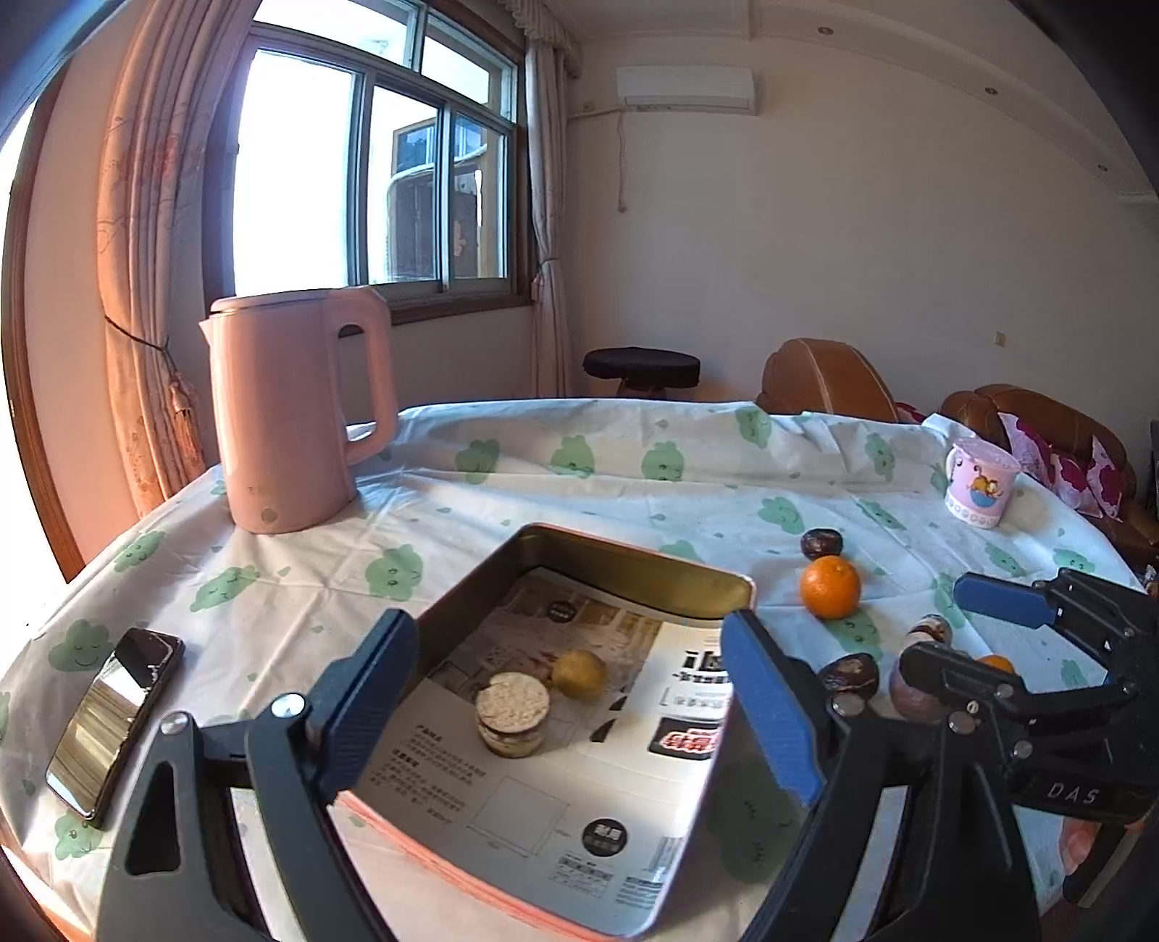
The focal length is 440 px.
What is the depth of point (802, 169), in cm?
170.6
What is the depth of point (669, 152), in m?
1.929
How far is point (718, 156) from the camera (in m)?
1.847
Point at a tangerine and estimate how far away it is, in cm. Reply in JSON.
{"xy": [831, 583], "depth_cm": 25.0}
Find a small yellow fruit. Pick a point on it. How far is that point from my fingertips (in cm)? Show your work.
Where the fingertips would meet: at (566, 611), depth ≈ 13.1 cm
Small yellow fruit: at (577, 675), depth ≈ 21.0 cm
Ahead = object depth − fingertip depth = 21.0 − 13.1 = 7.9 cm
Right of the fingertips ≈ 0.5 cm
Down from the fingertips ≈ 5.6 cm
Distance = √(ahead² + right² + down²) = √(7.9² + 0.5² + 5.6²) = 9.7 cm
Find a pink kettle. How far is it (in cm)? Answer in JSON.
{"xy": [287, 456], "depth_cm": 33.4}
